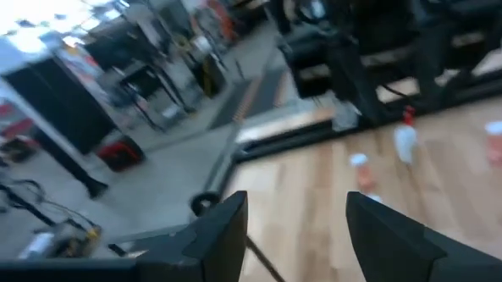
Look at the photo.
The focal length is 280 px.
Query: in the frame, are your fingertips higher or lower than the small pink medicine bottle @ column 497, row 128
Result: lower
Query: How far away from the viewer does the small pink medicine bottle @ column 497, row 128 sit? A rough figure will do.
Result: 385 mm
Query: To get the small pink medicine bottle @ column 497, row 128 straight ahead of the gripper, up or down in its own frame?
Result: down
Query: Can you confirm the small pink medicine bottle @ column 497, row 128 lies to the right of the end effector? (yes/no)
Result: yes
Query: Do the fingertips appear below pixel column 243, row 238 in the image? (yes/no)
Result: no
